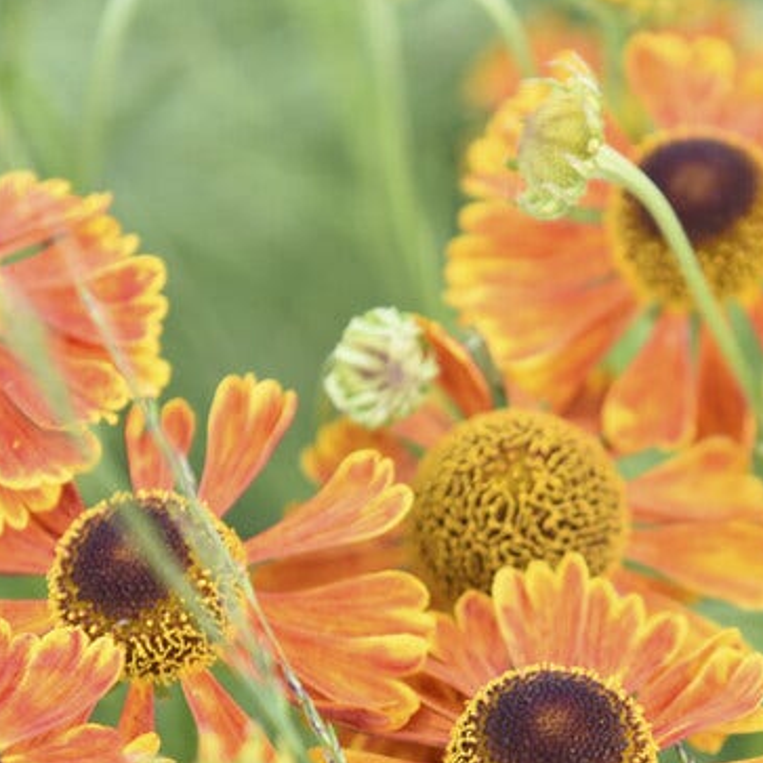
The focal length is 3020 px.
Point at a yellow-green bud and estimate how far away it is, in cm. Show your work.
Location: (560, 141)
Opposite edges: (543, 217), (579, 59)
Size in pixels = sqrt((579 - 543)^2 + (217 - 59)^2) = 162 px
Actual size ≈ 1.5 cm
Depth = focal length * actual size / size in pixels = 3020 * 1.5 / 162 = 28.0 cm
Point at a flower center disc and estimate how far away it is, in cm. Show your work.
Location: (513, 501)
Opposite edges: (406, 528), (619, 473)
Size in pixels = sqrt((619 - 406)^2 + (528 - 473)^2) = 220 px
Actual size ≈ 2.1 cm
Depth = focal length * actual size / size in pixels = 3020 * 2.1 / 220 = 28.8 cm
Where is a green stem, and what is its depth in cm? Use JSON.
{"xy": [396, 150], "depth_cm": 36.7}
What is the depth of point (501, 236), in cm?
32.6
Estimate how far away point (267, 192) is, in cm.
47.8
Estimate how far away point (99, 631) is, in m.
0.279
